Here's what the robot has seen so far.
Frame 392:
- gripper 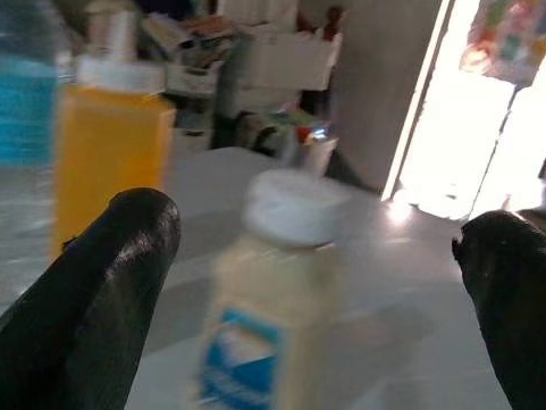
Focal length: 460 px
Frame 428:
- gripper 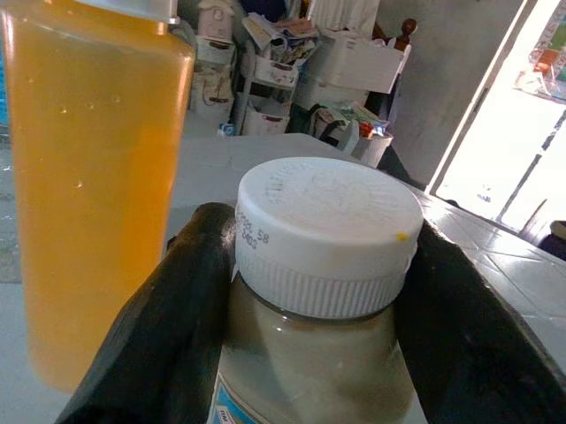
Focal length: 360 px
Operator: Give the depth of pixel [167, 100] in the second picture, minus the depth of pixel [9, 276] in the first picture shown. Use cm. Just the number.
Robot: -17.2
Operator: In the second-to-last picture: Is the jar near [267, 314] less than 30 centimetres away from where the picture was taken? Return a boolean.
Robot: True
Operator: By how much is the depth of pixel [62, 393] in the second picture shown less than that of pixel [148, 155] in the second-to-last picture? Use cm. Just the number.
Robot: 5.9
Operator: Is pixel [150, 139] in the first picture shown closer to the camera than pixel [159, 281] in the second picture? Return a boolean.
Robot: False
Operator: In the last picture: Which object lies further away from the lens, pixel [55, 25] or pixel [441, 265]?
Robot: pixel [55, 25]
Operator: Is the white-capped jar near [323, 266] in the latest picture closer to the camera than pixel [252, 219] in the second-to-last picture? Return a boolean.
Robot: True
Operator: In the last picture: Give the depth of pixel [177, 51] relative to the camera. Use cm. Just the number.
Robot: 10.5
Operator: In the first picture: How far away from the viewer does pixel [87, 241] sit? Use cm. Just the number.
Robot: 7.5
